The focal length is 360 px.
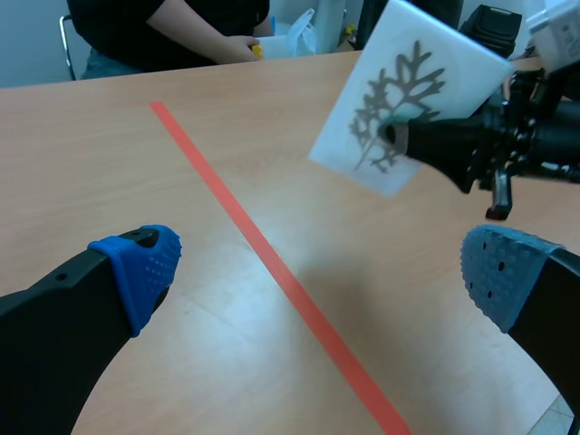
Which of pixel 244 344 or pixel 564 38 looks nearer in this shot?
pixel 564 38

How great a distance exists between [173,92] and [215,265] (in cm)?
33.6

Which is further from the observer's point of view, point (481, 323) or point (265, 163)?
point (265, 163)

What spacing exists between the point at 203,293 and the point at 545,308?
295 mm

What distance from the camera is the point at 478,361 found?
0.336m

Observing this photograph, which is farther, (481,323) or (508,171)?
(481,323)

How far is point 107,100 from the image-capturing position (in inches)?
20.28

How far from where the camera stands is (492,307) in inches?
3.77

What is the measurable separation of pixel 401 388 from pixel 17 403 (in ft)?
0.999

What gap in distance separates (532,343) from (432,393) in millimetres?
260

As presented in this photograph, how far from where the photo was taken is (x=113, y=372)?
276 mm

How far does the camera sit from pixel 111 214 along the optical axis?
14.91 inches

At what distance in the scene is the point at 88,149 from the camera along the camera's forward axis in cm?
43.8

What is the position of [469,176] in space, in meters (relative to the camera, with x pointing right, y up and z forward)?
(0.120, 0.033, 0.241)

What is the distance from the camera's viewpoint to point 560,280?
0.255 feet

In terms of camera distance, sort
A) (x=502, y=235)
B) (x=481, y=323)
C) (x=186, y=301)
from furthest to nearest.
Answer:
(x=481, y=323)
(x=186, y=301)
(x=502, y=235)

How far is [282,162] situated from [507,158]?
0.990 ft

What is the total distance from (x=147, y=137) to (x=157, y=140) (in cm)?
1.6

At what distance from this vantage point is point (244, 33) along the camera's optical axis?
2.917ft

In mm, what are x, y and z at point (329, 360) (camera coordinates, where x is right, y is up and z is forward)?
(32, -119, 313)

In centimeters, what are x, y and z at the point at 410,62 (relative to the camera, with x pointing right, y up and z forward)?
(8.0, 11.0, 23.9)

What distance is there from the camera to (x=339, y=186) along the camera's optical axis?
0.474 meters

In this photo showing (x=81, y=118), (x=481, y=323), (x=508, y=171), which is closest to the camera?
(x=508, y=171)
